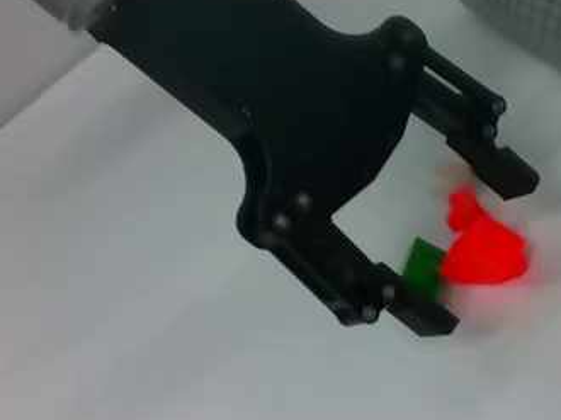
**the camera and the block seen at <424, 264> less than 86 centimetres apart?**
Yes

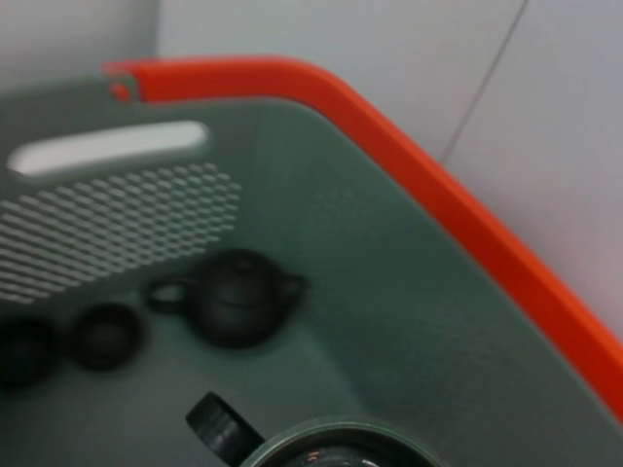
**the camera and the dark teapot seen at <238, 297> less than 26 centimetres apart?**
No

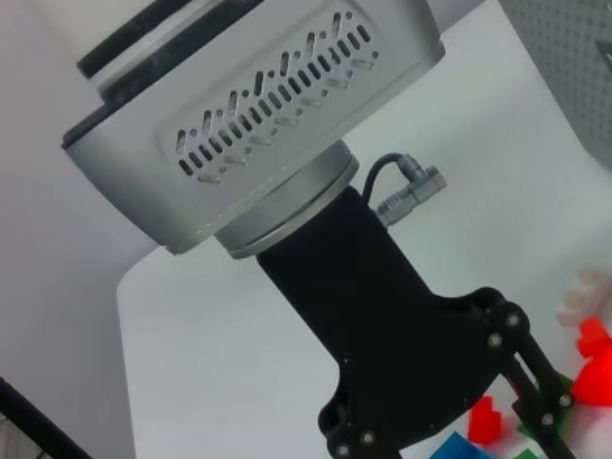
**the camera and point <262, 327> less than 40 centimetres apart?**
No

